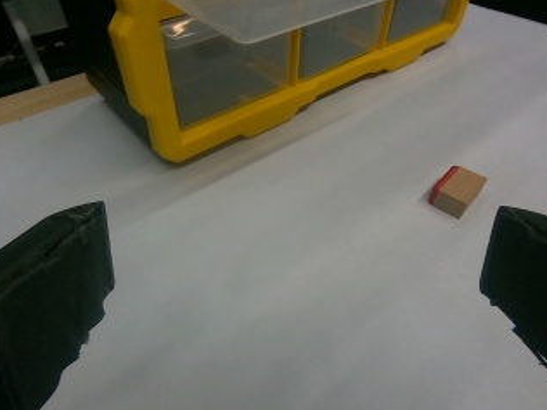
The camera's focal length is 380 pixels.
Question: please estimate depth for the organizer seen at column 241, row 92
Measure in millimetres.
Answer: ~298 mm.

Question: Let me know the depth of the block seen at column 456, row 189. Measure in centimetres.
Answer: ~25.8 cm.

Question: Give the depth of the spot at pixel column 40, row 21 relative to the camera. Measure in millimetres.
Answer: ~1409 mm.

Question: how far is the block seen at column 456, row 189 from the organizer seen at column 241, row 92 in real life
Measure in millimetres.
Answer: ~173 mm.

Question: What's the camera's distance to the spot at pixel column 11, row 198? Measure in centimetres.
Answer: ~26.5 cm.

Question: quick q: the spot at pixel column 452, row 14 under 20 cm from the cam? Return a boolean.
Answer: False

